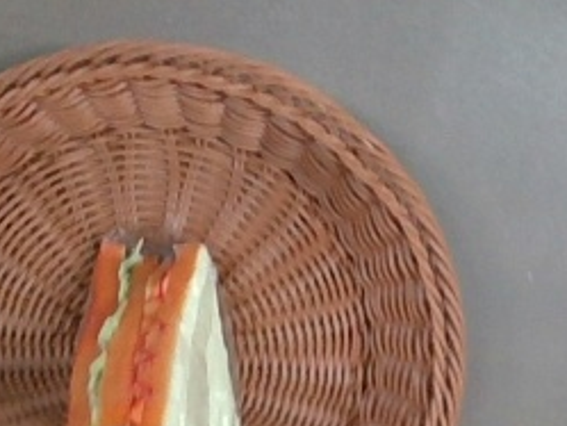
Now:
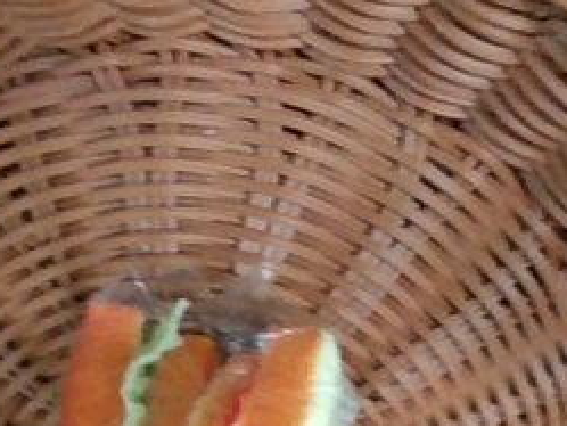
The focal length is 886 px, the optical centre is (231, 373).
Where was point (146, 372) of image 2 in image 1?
[128, 270]
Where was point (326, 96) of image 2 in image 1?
[197, 147]
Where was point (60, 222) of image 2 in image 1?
[85, 211]
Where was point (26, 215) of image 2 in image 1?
[69, 210]
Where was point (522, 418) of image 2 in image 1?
[307, 288]
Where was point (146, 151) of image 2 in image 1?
[121, 177]
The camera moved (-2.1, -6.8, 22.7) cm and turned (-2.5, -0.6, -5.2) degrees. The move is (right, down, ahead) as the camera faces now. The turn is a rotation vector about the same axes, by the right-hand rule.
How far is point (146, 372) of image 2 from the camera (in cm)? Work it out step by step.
In image 1: (128, 270)
Lens distortion: small
Corrected for the turn = (128, 270) rotated by (2.5, 0.6, 5.2) degrees = (148, 222)
Disparity in y = 222 - 372 = -150 px
Pixels from centre = 222 - 373 = -151 px
Depth = (focal length * move down - pixels from centre * move ahead) / disparity = (886 * (-6.8) - (-151) * 22.7) / (-150) = (-6024.8 - (-3427.7)) / (-150) = -2597.1 / (-150) = 17.3 cm
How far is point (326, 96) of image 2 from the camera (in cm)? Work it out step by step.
In image 1: (197, 147)
Lens distortion: small
Corrected for the turn = (197, 147) rotated by (2.5, 0.6, 5.2) degrees = (229, 104)
Disparity in x = 229 - 326 = -97 px
Pixels from centre = 229 - 231 = -2 px
Depth = (focal length * move right - pixels from centre * move ahead) / disparity = (886 * (-2.1) - (-2) * 22.7) / (-97) = (-1860.6 - (-45.4)) / (-97) = -1815.2 / (-97) = 18.7 cm
